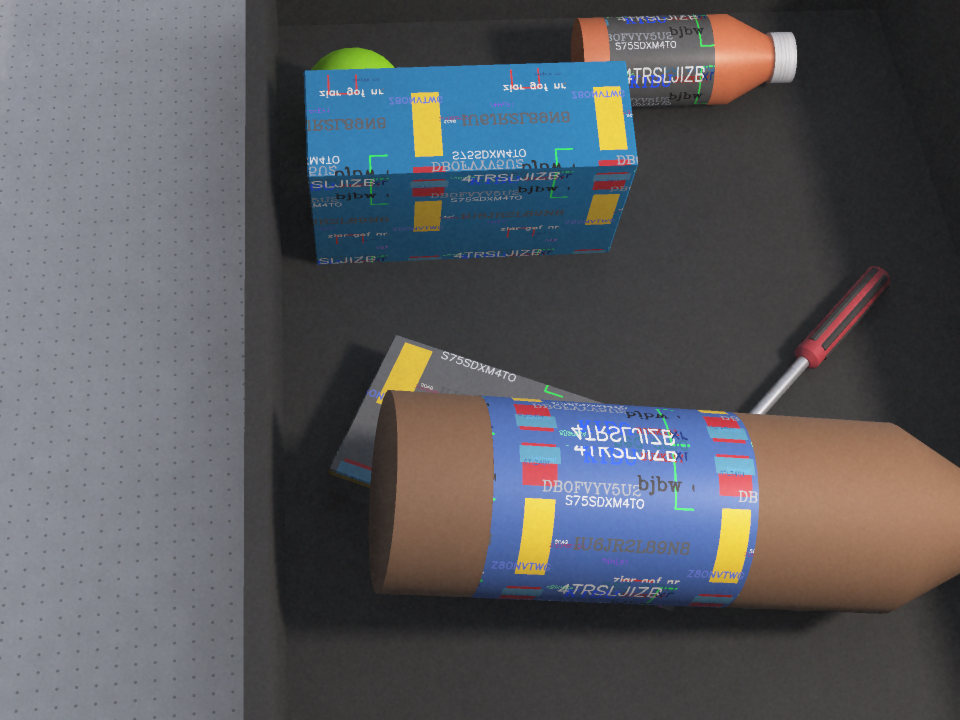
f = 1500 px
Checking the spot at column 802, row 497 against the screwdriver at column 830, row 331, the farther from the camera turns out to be the screwdriver at column 830, row 331.
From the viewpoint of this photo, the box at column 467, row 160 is 0.742 m away.
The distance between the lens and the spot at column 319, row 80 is 0.752 m.
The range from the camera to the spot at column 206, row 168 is 0.871 m.
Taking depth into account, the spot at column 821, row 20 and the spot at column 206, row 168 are 0.399 m apart.
